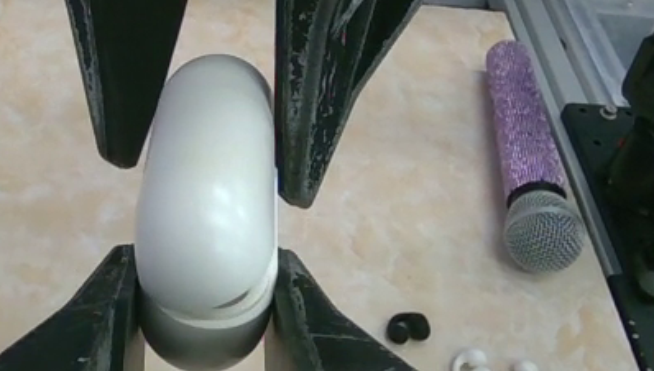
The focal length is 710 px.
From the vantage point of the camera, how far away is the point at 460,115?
2.090 feet

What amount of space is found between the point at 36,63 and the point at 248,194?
20.98 inches

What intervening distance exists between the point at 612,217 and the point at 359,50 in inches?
18.43

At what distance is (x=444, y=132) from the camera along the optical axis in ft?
2.026

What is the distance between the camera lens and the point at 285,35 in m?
0.132

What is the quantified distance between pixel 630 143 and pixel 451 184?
0.420 ft

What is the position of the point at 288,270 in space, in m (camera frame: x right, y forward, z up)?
(-0.007, 0.127, -0.015)

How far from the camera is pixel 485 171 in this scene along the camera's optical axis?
594 millimetres

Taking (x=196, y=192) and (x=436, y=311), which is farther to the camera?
(x=436, y=311)

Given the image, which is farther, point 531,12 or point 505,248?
point 531,12

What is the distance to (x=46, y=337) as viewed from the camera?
0.297 ft

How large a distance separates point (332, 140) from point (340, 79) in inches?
0.52

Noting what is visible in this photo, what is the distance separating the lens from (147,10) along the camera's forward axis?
161mm

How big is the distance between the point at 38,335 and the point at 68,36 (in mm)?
581

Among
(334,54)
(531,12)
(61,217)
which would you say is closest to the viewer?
(334,54)

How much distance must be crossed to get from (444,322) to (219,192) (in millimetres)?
391

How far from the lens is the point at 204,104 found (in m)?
0.133

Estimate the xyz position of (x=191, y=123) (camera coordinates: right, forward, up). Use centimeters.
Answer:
(-2.5, 13.0, 1.1)

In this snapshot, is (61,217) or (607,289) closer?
(61,217)

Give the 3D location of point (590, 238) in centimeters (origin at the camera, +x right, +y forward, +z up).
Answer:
(19.1, 56.5, -3.9)

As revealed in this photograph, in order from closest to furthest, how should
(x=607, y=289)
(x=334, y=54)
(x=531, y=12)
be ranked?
(x=334, y=54) < (x=607, y=289) < (x=531, y=12)

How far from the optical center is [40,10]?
0.636 m

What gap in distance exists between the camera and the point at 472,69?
26.98 inches
